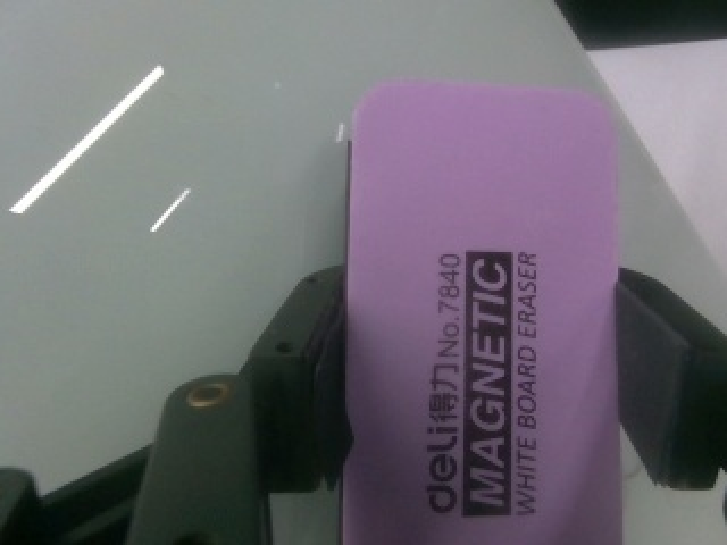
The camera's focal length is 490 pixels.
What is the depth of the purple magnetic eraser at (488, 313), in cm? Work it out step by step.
True size ≈ 4.5 cm
Edge pixels: (348, 313), (612, 313)
Size in the image = 612 − 348 = 264 px
Depth = focal length × true size / size in the image = 490 × 4.5 / 264 = 8.4 cm
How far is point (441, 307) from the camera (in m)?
0.081
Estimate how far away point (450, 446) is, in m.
0.078
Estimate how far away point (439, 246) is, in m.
0.082
